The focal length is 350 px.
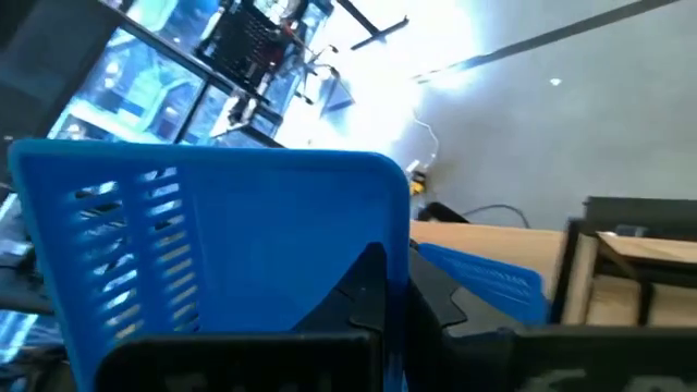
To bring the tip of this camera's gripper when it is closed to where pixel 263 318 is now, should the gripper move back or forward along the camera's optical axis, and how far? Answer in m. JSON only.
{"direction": "forward", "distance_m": 0.058}

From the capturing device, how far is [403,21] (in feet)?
9.844

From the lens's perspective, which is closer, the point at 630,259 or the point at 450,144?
the point at 630,259

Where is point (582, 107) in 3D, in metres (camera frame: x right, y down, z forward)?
(0.937, -0.372, 1.451)

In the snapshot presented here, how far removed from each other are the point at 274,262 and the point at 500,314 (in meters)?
0.116

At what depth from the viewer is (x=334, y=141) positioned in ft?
9.722

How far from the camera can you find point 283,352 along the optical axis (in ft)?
0.113

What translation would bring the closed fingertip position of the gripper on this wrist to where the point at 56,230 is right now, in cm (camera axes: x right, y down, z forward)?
(-11.0, -0.8, 0.6)

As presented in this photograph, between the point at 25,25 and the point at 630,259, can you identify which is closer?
the point at 630,259

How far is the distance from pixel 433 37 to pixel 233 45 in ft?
5.169

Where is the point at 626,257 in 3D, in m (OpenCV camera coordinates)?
(0.229, 0.051, 0.296)

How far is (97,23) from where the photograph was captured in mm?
2356

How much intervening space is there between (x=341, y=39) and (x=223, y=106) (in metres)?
1.290

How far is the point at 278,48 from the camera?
9.817ft

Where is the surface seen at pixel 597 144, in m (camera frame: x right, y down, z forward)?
(0.920, -0.201, 1.335)

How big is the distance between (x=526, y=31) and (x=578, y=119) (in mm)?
729

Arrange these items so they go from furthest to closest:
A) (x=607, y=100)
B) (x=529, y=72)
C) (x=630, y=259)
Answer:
(x=529, y=72)
(x=607, y=100)
(x=630, y=259)

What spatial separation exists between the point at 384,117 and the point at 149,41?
1.840 m

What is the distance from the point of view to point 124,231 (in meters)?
0.138

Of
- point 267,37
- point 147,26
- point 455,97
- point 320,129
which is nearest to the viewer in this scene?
point 455,97

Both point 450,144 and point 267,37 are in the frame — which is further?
point 267,37

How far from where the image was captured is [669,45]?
1.305 meters

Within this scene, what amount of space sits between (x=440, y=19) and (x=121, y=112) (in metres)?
2.468

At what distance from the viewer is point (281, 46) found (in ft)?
9.816

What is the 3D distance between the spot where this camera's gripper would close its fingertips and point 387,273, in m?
0.025

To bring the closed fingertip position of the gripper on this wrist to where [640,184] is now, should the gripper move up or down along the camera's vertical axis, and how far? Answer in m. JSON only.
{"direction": "up", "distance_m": 0.060}

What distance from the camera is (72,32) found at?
230.4 cm
